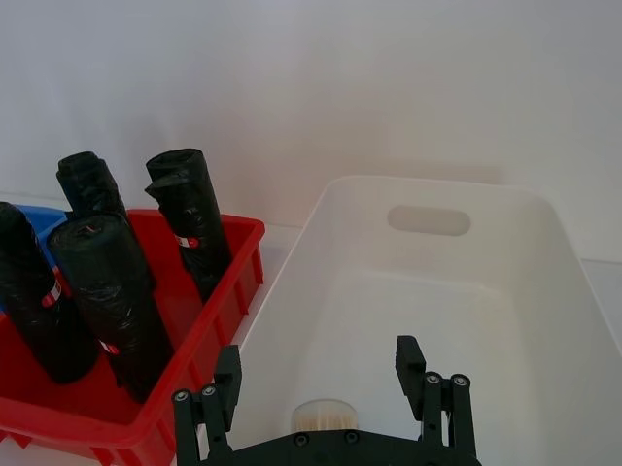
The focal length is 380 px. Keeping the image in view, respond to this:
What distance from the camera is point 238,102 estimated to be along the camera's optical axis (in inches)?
17.07

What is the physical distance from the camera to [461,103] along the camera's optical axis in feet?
1.204

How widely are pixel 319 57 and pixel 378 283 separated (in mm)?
239

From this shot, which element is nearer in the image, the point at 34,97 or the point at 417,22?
the point at 417,22

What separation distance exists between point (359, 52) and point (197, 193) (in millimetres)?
205

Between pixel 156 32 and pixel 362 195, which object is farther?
pixel 156 32

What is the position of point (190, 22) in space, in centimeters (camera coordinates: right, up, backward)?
(-12.3, 22.0, -39.6)

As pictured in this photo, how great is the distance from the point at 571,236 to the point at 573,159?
0.309 ft

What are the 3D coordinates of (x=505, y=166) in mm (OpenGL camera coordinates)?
(201, 69, -390)

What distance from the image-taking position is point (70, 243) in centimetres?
22.8

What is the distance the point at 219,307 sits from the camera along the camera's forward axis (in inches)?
12.12

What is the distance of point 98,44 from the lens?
0.437 metres

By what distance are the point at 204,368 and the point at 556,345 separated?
261 mm

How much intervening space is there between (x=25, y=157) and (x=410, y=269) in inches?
23.13

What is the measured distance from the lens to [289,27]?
0.372 metres

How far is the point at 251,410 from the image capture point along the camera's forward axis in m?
0.212

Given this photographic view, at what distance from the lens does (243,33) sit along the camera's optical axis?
0.387m

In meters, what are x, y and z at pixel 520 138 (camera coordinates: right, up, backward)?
(0.205, 0.093, -0.370)

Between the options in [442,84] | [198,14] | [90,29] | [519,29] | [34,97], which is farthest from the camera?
[34,97]

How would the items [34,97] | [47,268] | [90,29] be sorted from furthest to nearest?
[34,97] → [90,29] → [47,268]

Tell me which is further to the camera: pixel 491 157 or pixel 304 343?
pixel 491 157

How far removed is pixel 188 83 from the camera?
1.431 feet

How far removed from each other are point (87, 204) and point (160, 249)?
11.8 centimetres
